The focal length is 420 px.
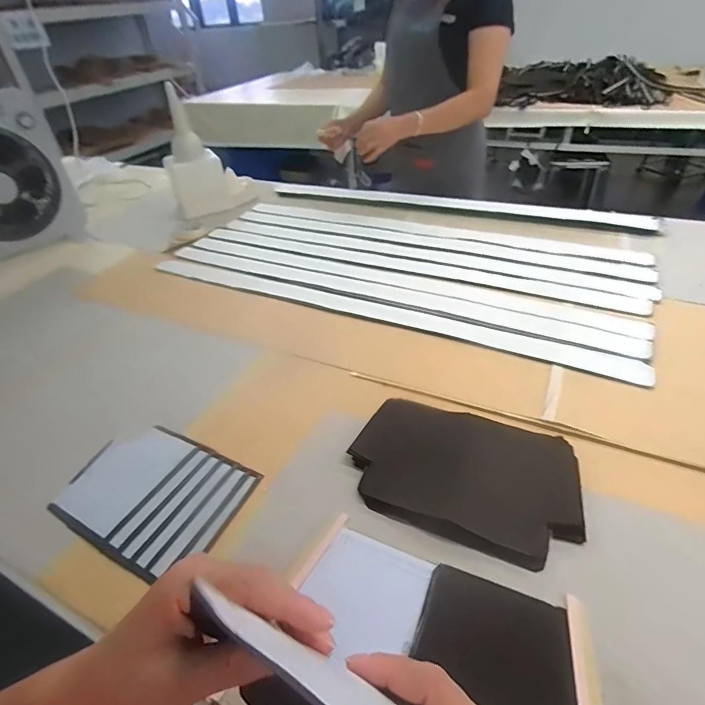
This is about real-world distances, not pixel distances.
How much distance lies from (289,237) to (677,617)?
1060 mm

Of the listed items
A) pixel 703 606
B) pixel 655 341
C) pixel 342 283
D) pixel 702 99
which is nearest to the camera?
pixel 703 606

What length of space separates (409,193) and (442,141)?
17.1cm

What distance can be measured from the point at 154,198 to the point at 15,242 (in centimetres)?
37.3

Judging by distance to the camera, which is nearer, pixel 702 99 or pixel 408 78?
pixel 408 78

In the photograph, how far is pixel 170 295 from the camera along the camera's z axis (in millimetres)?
1040

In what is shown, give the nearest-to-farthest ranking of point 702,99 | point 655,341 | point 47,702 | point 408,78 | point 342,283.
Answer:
point 47,702
point 655,341
point 342,283
point 408,78
point 702,99

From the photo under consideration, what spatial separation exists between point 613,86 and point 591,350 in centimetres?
184.4

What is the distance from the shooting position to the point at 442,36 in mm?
1017

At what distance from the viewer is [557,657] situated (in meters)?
0.400

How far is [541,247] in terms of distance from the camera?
1001 millimetres

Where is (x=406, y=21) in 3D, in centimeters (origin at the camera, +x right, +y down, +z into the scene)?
(13.7, -84.0, 107.2)

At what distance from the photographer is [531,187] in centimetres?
206.9

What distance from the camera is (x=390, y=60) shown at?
117.6 centimetres

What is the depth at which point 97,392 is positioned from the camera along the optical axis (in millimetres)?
1008

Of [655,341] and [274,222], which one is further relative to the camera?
[274,222]

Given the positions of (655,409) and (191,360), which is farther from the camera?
(191,360)

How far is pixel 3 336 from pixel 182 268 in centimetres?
39.3

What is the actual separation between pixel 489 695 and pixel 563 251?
881 mm

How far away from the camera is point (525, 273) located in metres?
0.940

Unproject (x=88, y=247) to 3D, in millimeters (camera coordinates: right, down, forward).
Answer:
(-728, -290, 1163)

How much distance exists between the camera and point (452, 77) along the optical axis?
1075mm

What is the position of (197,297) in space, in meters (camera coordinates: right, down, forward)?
(-0.381, -0.136, 1.038)
